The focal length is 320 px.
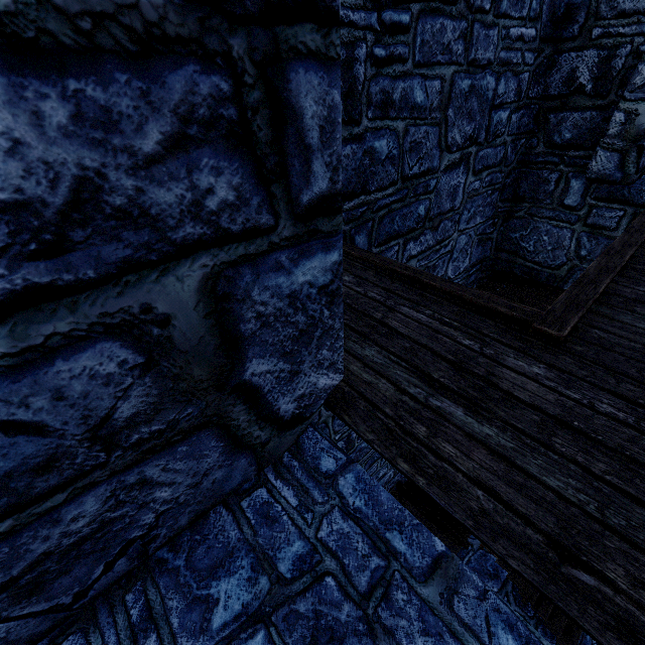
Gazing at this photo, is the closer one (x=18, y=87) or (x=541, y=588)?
(x=18, y=87)

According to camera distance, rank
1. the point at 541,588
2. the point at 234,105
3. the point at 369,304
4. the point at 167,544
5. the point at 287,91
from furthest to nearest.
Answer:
the point at 369,304, the point at 167,544, the point at 541,588, the point at 287,91, the point at 234,105

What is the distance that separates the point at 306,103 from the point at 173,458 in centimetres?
110

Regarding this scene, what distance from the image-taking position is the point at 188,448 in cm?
105

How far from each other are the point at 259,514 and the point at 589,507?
4.12 ft

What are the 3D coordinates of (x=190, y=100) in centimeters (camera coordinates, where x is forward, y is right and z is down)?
(66, -27, -45)

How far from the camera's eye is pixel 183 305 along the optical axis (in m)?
0.83

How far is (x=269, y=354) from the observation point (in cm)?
112

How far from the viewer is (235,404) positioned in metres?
1.11

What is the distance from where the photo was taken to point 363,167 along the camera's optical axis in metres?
3.24

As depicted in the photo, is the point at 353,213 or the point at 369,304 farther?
the point at 353,213

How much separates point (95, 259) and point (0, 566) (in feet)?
2.66

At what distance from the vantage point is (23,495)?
760 millimetres

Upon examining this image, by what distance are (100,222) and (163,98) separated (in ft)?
0.89

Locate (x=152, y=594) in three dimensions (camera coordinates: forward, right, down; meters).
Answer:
(1.07, -0.57, 0.90)

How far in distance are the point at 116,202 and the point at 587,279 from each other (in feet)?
9.90

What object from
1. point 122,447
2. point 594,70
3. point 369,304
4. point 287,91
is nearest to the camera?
point 287,91

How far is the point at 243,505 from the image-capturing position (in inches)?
51.0

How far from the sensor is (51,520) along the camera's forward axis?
83 centimetres

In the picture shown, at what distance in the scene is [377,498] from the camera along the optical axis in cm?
130

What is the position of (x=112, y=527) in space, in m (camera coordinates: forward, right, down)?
(0.97, -0.63, 0.62)

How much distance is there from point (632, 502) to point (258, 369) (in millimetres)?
1498

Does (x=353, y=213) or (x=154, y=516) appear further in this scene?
(x=353, y=213)
